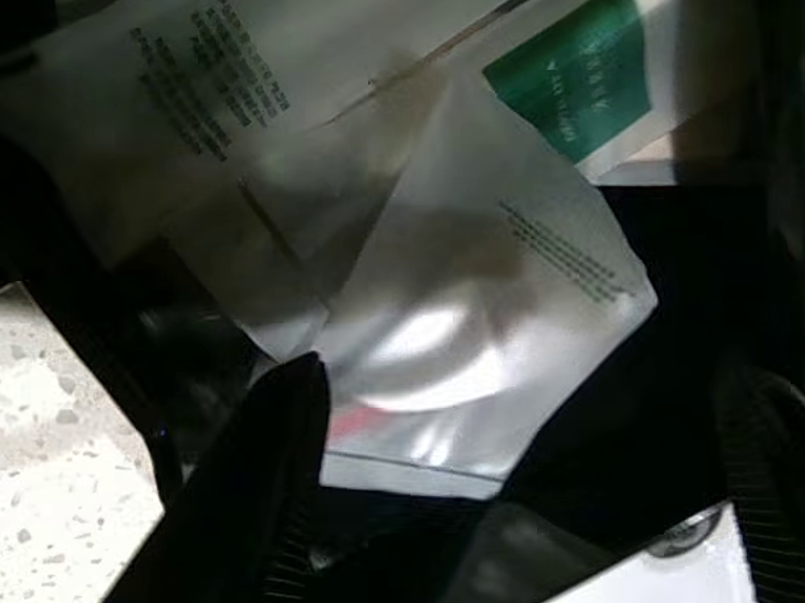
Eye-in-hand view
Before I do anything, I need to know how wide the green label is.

About 1.0 inches.

